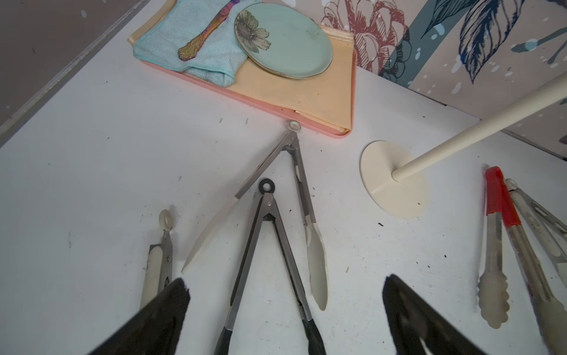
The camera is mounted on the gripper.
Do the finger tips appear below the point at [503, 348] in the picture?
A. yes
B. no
B
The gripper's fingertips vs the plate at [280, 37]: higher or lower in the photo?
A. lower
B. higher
A
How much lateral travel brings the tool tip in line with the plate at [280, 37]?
0.003 metres to the left.
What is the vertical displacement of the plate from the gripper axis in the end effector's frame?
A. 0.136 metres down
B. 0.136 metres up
B
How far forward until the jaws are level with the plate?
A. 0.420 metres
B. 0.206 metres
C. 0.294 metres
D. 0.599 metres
A
